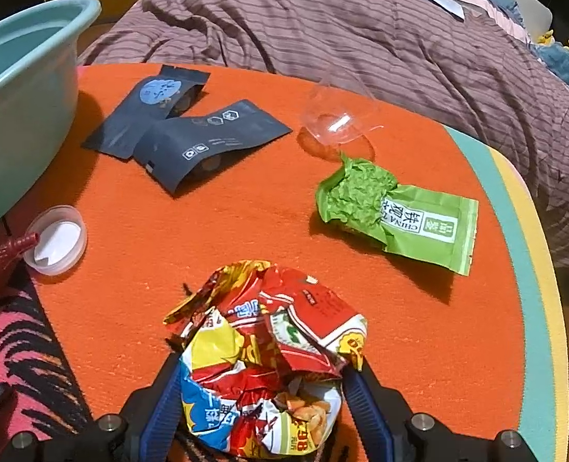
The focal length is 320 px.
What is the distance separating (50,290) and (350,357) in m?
0.151

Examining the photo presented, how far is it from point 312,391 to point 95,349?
0.333 feet

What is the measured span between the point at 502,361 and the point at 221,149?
21.4 cm

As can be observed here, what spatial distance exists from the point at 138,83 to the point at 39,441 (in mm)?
254

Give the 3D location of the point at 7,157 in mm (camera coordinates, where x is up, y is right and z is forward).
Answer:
(50, -154, 127)

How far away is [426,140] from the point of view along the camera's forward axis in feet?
0.835

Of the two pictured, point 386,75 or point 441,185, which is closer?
point 441,185

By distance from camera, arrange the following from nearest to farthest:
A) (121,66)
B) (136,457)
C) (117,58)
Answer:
(136,457)
(121,66)
(117,58)

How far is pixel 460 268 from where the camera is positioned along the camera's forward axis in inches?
6.00

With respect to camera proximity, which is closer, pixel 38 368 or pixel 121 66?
pixel 38 368

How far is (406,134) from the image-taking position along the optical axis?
25.3 centimetres

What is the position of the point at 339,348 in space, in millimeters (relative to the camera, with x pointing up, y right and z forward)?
(-38, 19, 99)

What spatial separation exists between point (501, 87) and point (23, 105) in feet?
2.094

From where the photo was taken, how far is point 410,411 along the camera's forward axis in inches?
3.03

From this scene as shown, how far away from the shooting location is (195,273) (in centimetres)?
15.3

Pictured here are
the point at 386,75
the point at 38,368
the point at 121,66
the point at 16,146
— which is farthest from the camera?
the point at 386,75

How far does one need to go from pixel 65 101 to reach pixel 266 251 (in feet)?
0.563

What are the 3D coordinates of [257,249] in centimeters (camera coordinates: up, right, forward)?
(-0.9, -1.4, 16.6)

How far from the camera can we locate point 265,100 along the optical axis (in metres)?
0.247

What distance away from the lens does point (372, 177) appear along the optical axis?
182mm

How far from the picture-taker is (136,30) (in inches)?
15.37

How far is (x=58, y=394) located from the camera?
0.106m

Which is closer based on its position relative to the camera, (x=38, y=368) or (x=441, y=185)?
(x=38, y=368)
